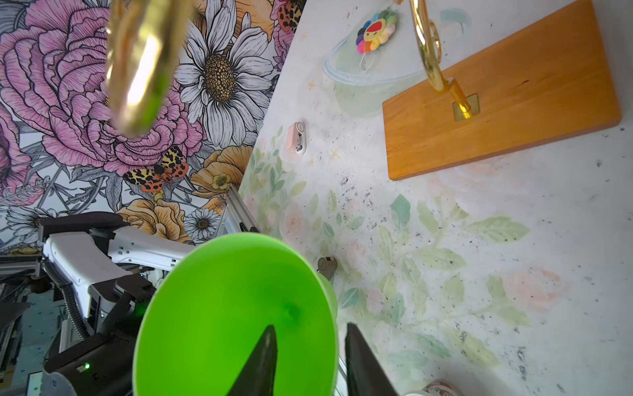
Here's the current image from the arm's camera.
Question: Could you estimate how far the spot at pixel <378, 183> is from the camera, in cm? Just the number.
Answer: 37.2

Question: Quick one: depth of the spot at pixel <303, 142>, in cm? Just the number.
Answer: 50.9

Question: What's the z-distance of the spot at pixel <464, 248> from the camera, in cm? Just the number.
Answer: 28.0

